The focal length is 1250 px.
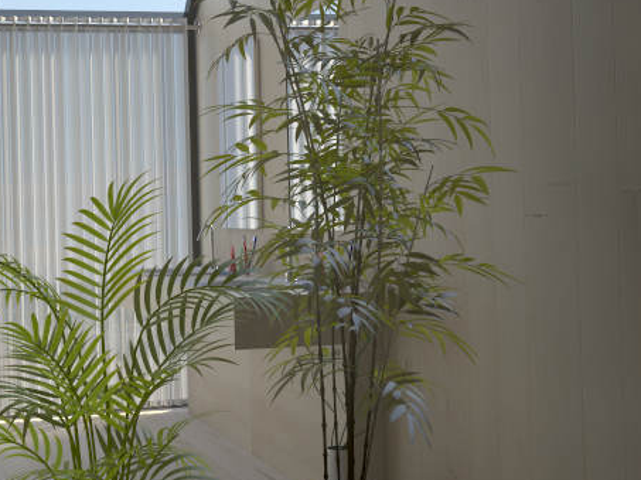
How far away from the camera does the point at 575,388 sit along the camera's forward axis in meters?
3.20

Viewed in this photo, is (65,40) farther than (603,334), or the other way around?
(65,40)

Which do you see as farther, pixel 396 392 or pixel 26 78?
pixel 26 78

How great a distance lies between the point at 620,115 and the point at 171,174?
13.0ft

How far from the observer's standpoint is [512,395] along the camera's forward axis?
3.51m

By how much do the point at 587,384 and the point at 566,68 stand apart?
30.7 inches

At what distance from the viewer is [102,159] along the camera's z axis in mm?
6519

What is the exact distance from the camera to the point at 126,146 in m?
6.57

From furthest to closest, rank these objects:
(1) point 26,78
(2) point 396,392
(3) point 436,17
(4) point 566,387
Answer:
(1) point 26,78 → (3) point 436,17 → (4) point 566,387 → (2) point 396,392

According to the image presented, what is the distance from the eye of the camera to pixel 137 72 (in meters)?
6.57

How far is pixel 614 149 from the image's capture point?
3.00 m

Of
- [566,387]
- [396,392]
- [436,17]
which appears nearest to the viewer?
[396,392]

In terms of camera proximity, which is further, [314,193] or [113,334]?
[113,334]

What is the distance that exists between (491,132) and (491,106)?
0.23ft

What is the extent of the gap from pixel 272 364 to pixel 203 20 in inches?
89.1

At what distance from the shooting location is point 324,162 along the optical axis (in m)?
3.19

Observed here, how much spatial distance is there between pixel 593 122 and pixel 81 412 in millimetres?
1394

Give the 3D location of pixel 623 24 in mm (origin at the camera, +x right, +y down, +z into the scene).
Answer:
(691, -495, 2944)

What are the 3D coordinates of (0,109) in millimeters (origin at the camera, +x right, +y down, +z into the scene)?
(-1648, -672, 6328)

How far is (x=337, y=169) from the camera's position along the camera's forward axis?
299cm

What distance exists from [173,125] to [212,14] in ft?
2.08

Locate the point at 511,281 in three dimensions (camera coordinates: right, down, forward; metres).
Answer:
(0.52, 0.11, 3.50)

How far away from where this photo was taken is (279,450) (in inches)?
201
